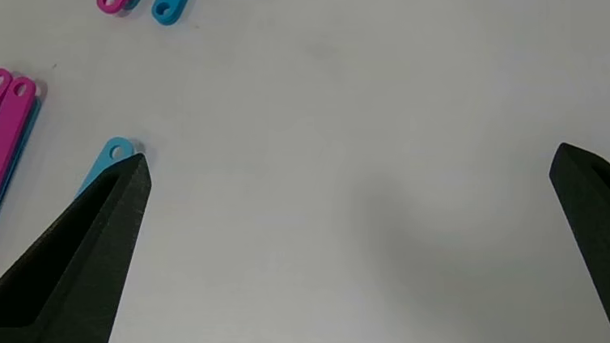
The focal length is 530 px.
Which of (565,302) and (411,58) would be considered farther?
(411,58)

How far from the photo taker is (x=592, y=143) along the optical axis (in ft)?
0.916

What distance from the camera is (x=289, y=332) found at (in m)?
0.281

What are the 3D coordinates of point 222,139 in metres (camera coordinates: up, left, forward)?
(0.019, 0.051, 0.324)

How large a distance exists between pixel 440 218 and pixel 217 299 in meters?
0.132

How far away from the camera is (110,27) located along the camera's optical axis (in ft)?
1.203

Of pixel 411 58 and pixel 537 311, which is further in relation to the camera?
pixel 411 58

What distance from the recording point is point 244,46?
13.40 inches

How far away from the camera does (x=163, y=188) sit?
322mm

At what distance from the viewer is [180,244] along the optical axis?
30.9 centimetres

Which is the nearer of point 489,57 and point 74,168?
point 489,57

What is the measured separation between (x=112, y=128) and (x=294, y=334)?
0.579 ft

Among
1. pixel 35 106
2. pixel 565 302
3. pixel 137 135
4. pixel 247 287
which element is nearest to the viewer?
pixel 565 302

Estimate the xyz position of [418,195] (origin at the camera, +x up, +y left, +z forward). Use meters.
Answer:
(-0.013, -0.063, 0.289)

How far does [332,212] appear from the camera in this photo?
0.971 ft

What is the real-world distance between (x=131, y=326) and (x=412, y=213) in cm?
17.2

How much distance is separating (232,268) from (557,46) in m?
0.224

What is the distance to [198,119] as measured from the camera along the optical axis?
0.331 m

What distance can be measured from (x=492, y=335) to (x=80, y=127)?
27.9 centimetres

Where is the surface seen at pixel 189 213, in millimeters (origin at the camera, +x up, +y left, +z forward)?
(-25, 68, 313)

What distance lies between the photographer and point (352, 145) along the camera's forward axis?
1.003ft

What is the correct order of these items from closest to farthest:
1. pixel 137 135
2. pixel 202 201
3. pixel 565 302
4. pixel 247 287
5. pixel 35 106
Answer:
pixel 565 302
pixel 247 287
pixel 202 201
pixel 137 135
pixel 35 106

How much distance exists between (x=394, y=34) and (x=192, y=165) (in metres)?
0.146
